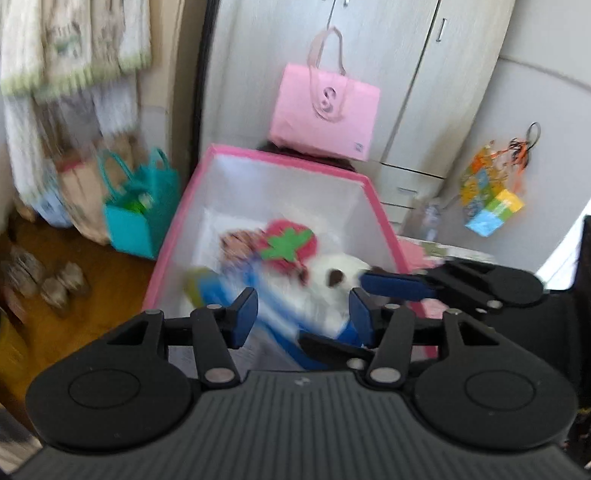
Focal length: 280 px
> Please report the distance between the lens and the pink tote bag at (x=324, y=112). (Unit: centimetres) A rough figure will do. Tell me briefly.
Around 80 centimetres.
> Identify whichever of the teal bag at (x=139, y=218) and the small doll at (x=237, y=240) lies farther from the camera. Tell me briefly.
The teal bag is more distant.
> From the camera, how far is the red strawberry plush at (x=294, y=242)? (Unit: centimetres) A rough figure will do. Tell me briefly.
Maybe 29 centimetres.
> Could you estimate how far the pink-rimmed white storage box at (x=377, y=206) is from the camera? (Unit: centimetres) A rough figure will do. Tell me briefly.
Close to 32 centimetres.
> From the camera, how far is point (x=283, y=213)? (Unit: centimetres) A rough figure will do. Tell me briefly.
38 centimetres from the camera.
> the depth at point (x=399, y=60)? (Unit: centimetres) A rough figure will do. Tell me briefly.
About 78 centimetres.
